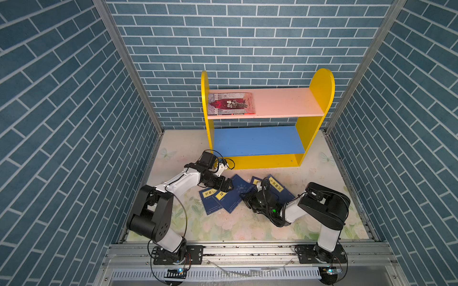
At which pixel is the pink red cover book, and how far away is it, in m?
(220, 103), 0.764 m
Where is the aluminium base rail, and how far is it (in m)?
(215, 257), 0.749 m
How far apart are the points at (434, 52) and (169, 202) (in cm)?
98.4
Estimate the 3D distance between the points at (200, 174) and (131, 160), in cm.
52.7
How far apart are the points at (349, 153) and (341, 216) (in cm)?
71.0
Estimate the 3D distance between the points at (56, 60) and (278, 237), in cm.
105.3
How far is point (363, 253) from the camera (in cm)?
76.9
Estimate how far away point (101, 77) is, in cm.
74.5
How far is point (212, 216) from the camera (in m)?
0.86
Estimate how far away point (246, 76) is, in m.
0.98
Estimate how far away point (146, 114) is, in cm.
112.0
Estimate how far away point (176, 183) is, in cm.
53.8
